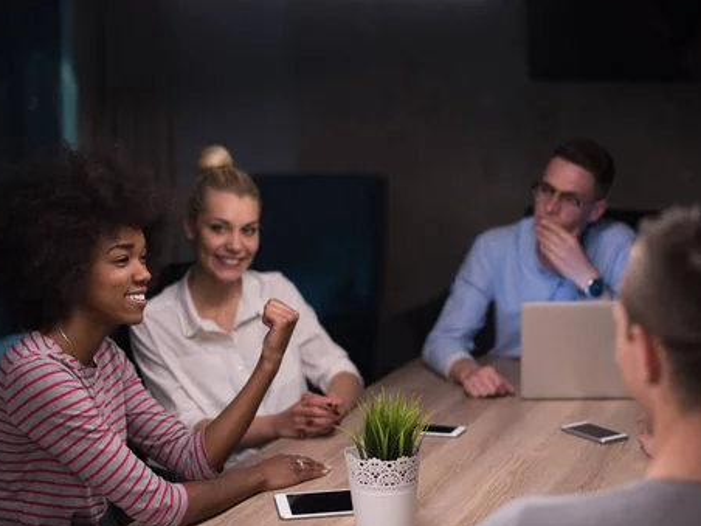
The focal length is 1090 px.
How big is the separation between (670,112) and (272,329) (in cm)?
225

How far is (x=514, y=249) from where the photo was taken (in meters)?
3.34

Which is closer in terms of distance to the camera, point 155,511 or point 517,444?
point 155,511

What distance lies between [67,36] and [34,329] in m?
1.90

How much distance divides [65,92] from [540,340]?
6.45 feet

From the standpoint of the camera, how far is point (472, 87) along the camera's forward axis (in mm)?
4112

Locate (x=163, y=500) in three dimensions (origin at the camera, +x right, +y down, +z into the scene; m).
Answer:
(-0.30, 0.38, 1.76)

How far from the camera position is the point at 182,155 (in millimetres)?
4368

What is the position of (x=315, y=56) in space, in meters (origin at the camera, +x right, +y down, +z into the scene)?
(-0.13, -0.80, 4.24)

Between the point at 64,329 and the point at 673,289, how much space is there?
4.28 ft

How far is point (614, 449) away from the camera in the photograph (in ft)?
7.30

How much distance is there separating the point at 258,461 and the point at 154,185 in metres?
0.60

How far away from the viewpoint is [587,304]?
101 inches

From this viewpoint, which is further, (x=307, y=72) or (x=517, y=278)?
(x=307, y=72)

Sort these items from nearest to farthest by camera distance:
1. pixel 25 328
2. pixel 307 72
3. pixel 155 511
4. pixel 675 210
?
pixel 675 210 < pixel 155 511 < pixel 25 328 < pixel 307 72

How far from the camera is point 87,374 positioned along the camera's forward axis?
2.04m

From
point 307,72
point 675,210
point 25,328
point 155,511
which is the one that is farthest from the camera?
point 307,72

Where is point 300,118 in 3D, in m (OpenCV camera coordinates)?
(-0.20, -0.57, 4.30)

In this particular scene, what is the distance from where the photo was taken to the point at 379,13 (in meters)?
4.18

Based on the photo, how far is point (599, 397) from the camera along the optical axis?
264cm

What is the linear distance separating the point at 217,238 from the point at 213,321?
0.21 meters

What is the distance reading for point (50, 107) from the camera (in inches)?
144

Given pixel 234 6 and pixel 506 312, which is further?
pixel 234 6
